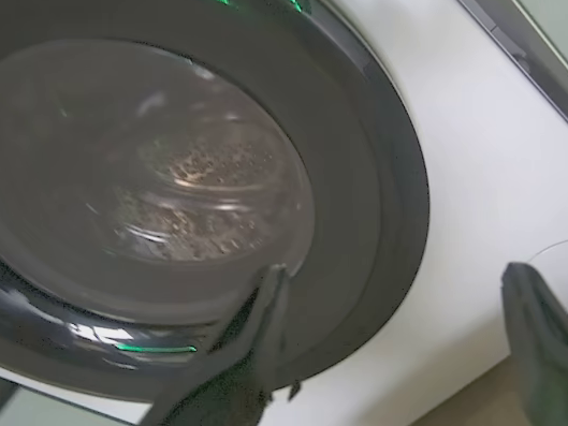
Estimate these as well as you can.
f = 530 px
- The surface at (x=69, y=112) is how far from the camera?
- 46.2 centimetres.
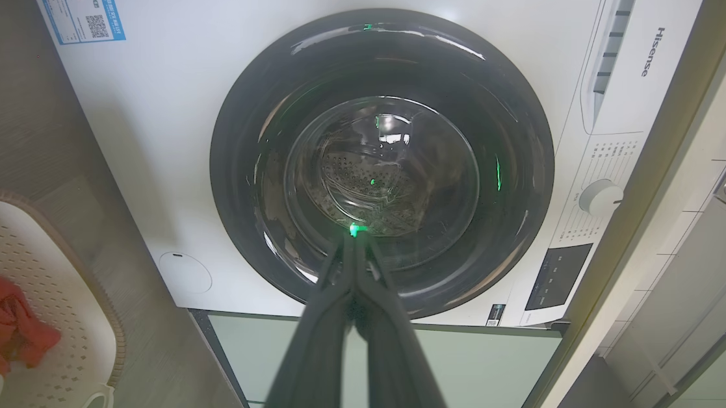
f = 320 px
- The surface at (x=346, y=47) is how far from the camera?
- 36.7 centimetres.
